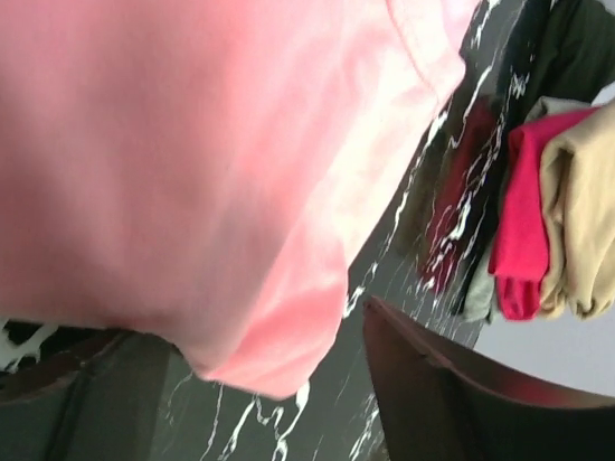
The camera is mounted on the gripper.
If this picture were projected onto a translucent screen, which side would the pink fabric at pixel x=521, y=248 be on for someone watching from behind it: left or right? left
If arms enter from the left and right edges of the photo and the nearer arm always does the grasp, should the right arm take the pink cloth at pixel x=170, y=157? no
